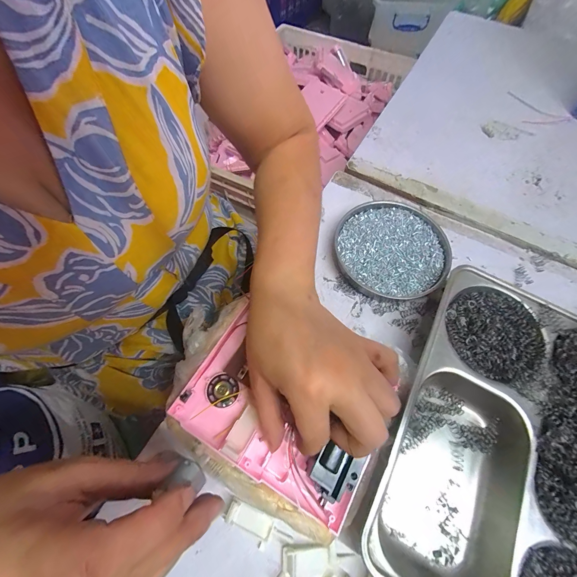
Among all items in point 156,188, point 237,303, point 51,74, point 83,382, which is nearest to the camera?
point 51,74

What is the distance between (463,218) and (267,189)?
10.66 inches

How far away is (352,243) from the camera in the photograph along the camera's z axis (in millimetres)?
338

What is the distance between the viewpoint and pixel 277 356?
189 millimetres

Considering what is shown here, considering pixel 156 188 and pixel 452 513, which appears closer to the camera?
pixel 156 188

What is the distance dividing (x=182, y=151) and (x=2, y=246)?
0.409 ft

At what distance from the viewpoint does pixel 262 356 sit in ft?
0.64

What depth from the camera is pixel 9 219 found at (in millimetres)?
152

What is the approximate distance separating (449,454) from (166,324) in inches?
12.99

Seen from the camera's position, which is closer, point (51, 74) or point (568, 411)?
point (51, 74)

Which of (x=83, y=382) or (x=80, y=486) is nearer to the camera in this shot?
(x=80, y=486)

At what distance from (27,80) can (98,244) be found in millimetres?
87

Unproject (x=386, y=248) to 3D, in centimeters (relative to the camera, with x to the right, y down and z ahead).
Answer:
(12.2, -4.9, 33.9)

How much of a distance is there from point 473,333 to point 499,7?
77.68 inches

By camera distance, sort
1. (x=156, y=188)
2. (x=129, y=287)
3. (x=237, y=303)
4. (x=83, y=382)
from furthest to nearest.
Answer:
(x=83, y=382) > (x=237, y=303) > (x=129, y=287) > (x=156, y=188)

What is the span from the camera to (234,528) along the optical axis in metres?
0.23

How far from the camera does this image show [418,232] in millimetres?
345

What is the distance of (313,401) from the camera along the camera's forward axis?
0.17m

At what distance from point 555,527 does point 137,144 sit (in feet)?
1.34

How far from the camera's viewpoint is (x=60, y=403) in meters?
0.64

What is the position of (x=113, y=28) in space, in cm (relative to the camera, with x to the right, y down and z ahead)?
(-9.6, -14.3, 14.9)

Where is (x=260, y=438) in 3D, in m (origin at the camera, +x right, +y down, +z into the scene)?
(-0.024, 0.131, 0.238)

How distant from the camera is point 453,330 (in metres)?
0.27
